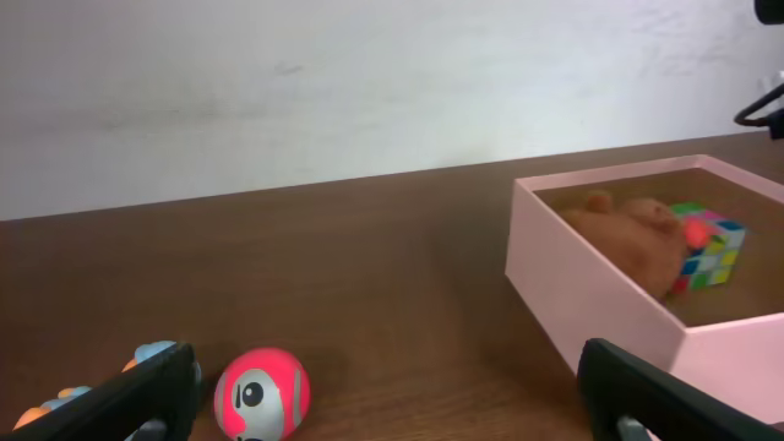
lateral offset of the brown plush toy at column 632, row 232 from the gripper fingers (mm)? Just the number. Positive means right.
180
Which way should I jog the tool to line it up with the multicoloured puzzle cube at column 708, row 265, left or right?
right
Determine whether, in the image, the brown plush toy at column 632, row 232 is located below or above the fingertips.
above
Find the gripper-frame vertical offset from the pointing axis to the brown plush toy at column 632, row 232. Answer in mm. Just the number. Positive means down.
66
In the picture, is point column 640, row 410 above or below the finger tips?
below
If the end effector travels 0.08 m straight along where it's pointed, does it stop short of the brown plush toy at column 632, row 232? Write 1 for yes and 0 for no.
1
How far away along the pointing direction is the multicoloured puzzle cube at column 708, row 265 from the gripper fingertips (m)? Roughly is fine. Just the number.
0.22
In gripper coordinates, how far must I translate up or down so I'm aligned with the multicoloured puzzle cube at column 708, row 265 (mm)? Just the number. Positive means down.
110
